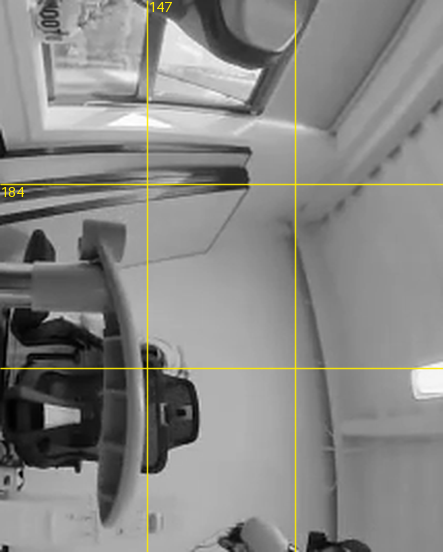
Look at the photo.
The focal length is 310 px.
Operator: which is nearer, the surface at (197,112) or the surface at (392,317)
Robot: The surface at (197,112)
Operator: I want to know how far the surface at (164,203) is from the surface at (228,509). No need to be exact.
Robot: 8 feet
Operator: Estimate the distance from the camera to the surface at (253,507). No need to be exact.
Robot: 8 feet
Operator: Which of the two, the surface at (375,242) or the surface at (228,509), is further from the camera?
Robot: The surface at (375,242)
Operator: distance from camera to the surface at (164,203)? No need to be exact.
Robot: 7 feet
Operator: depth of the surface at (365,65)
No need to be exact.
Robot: 7 feet
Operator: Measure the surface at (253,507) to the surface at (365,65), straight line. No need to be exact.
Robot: 12 feet
